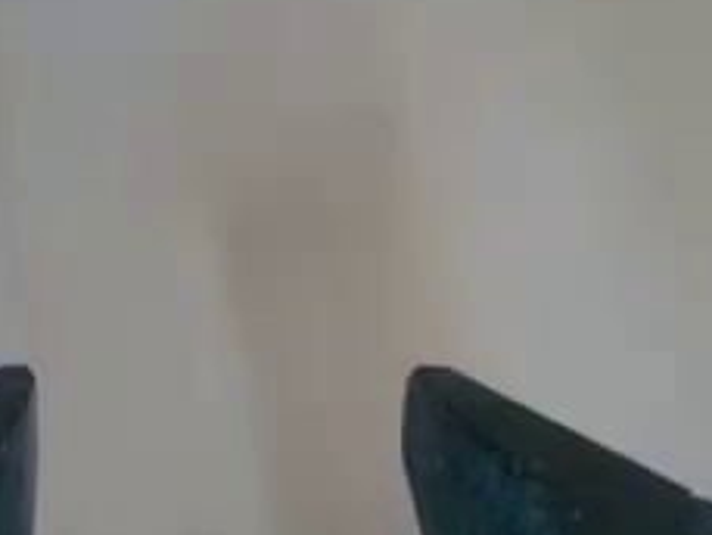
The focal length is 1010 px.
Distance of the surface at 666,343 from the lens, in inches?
about 9.0 inches
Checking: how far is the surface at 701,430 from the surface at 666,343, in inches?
about 0.7 inches
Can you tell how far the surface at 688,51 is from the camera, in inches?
about 9.7 inches
